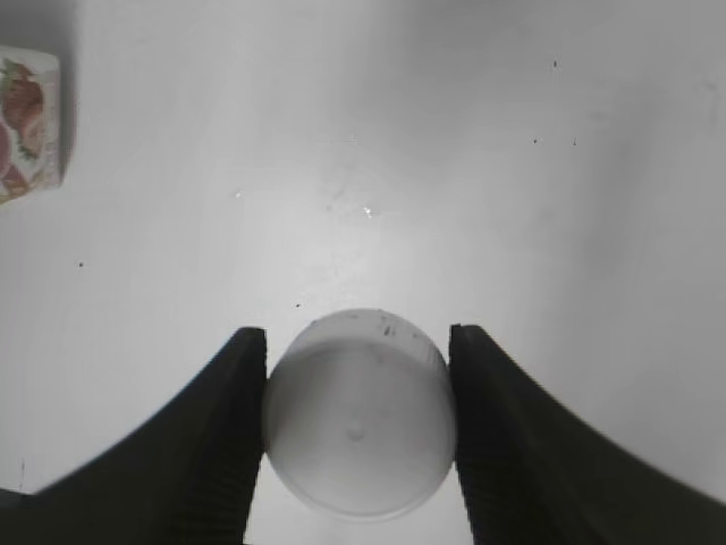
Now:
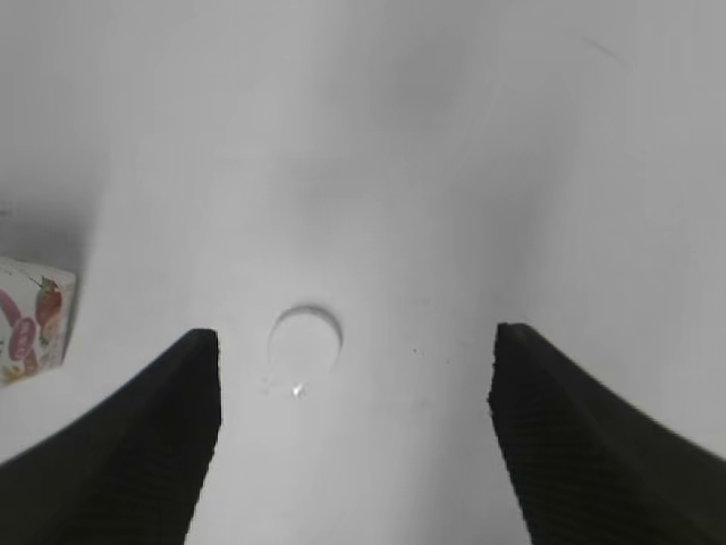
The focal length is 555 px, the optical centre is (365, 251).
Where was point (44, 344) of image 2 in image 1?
[32, 158]
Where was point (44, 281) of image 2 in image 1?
[9, 65]
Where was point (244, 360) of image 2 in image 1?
[304, 177]
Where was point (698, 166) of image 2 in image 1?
out of view
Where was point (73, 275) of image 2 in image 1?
[55, 59]
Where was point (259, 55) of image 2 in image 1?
out of view
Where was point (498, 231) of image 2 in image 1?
out of view
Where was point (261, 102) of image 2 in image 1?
out of view
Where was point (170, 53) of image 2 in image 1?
out of view
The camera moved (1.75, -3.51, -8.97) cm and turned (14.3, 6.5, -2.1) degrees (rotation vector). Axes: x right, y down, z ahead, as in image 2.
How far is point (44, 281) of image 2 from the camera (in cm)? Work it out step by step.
In image 1: (9, 65)
Lens distortion: small
Without the rotation = (9, 65) rotated by (-14.3, -6.5, 2.1) degrees = (-59, 187)
Shift in x = -59 − 44 = -103 px
Pixels from centre = -59 − 365 = -424 px
Depth = (focal length × move right − pixels from centre × move ahead) / shift = (555 × 1.75 − (-424) × (-8.97)) / (-103) = (971.25 − 3803.28) / (-103) = -2832.03 / (-103) = 27.5 cm
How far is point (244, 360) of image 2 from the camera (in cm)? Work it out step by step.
In image 1: (304, 177)
Lens distortion: small
Without the rotation = (304, 177) rotated by (-14.3, -6.5, 2.1) degrees = (239, 313)
Shift in y = 313 − 360 = -47 px
Pixels from centre = 313 − 251 = 62 px
Depth = (focal length × move down − pixels from centre × move ahead) / shift = (555 × (-3.51) − 62 × (-8.97)) / (-47) = (-1948.05 − (-556.14)) / (-47) = -1391.91 / (-47) = 29.6 cm
